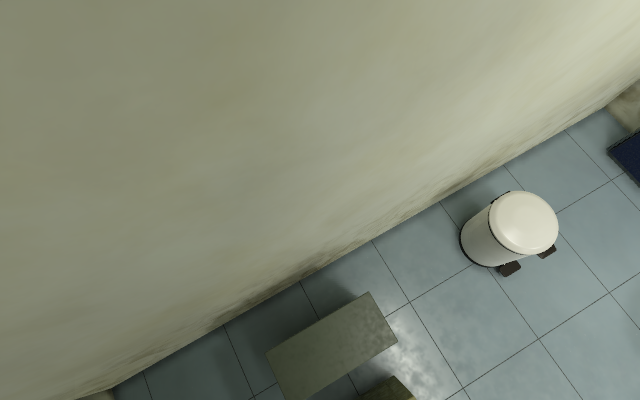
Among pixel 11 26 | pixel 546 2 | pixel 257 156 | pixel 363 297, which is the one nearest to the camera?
pixel 11 26

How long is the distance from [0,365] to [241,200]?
562mm

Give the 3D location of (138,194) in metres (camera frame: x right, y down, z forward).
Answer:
(-0.213, -0.006, 0.399)

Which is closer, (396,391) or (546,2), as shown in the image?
(546,2)

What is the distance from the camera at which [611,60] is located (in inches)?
40.11

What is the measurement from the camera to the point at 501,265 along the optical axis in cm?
158.3

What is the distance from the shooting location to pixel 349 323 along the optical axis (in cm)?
114.7

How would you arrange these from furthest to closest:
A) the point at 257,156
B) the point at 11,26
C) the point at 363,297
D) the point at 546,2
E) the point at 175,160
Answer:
the point at 363,297, the point at 546,2, the point at 257,156, the point at 175,160, the point at 11,26

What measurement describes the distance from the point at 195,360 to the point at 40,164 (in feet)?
4.813

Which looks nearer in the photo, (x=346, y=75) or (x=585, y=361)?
(x=346, y=75)

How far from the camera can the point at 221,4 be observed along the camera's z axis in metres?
0.253

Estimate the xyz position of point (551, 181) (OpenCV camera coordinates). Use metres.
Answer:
(1.157, -0.092, 1.704)

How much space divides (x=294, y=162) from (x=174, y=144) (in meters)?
0.209

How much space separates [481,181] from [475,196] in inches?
3.54

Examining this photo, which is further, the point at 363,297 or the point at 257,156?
the point at 363,297

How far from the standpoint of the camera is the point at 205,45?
0.903ft

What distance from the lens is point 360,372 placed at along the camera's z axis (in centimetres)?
146.8

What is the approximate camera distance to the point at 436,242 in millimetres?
1633

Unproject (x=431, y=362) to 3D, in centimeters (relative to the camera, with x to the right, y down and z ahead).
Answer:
(48.0, 69.9, 146.7)

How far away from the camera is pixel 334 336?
1136 millimetres

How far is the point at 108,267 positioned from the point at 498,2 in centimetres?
66.1

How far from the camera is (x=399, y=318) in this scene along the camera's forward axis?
60.27 inches

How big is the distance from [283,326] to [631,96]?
201.6cm
